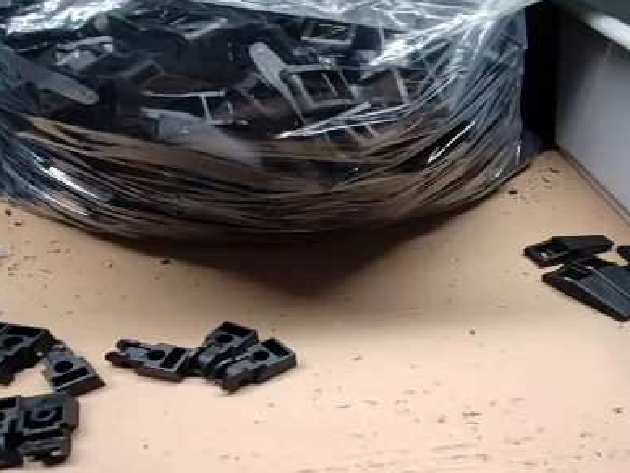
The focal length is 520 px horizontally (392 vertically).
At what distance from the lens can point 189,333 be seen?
26.1 centimetres

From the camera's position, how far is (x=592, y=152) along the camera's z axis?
0.394 meters

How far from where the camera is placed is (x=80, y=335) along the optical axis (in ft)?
0.877

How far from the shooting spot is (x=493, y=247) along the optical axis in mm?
327

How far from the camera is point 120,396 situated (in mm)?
231

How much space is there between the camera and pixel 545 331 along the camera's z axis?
255 mm

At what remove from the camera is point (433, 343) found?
25.1 centimetres

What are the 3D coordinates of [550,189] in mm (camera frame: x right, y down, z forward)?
(173, -44, 394)

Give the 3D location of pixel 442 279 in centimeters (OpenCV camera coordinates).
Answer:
(7.4, 3.2, 29.9)

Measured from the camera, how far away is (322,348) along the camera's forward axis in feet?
0.829

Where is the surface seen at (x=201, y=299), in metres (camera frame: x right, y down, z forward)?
(-0.063, 0.047, 0.294)

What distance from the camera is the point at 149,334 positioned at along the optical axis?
0.263 m

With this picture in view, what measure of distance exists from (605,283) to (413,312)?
0.358 ft
